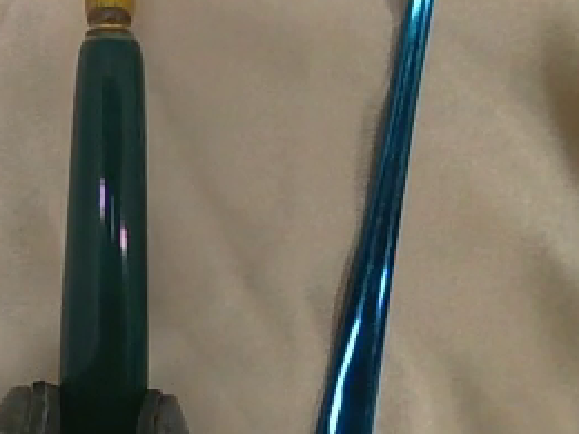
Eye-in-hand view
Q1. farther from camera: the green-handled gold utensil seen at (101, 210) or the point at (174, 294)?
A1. It's the point at (174, 294).

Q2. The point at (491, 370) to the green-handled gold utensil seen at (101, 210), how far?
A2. It comes to 9.0 cm.

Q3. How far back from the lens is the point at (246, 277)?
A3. It's 16.7 cm away.

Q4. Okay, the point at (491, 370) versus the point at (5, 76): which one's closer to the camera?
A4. It's the point at (5, 76).

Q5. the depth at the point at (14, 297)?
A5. It's about 15.6 cm away.

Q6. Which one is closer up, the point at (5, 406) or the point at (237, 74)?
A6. Should be the point at (5, 406).

